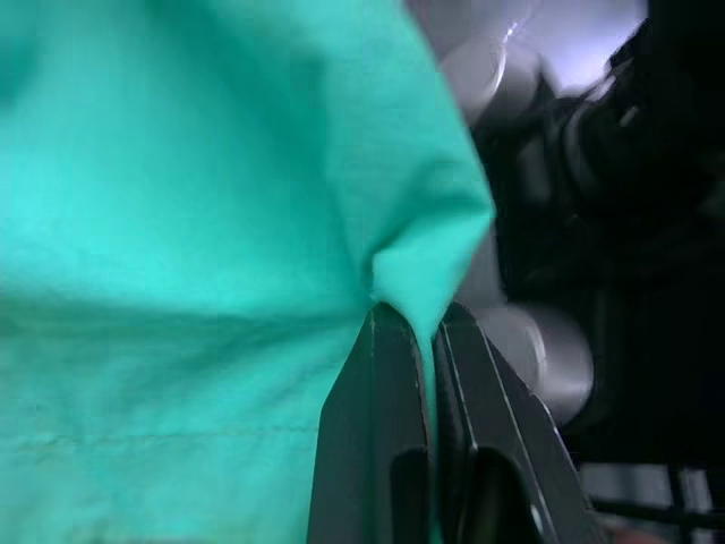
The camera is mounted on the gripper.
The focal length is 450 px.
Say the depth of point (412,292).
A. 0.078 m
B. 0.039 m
A
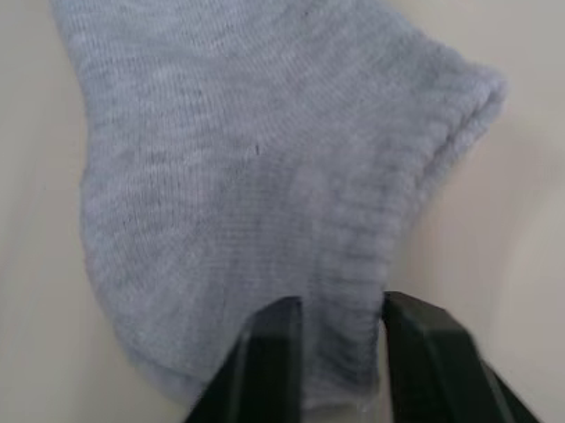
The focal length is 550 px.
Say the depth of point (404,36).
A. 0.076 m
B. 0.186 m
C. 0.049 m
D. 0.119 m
D
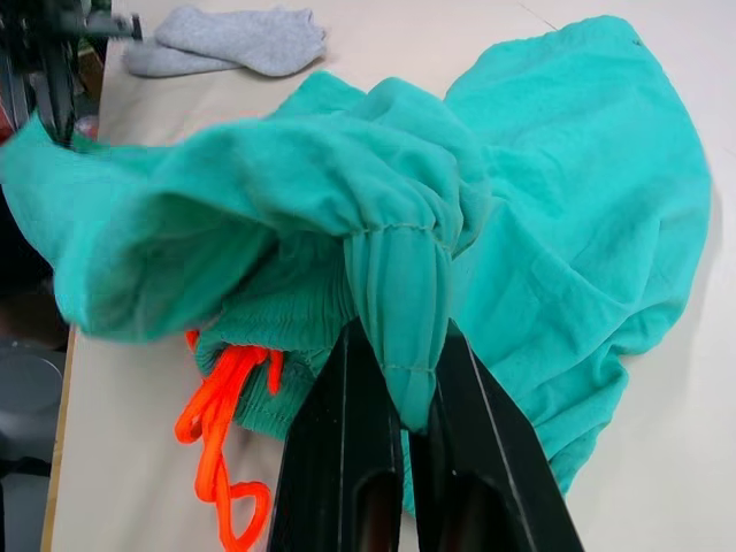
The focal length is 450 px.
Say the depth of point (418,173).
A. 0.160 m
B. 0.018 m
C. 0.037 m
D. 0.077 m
D
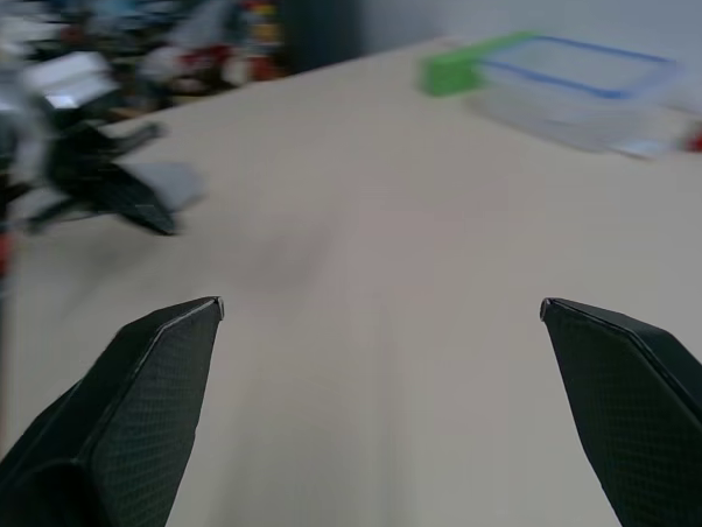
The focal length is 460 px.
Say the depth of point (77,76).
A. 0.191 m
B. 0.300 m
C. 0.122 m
B
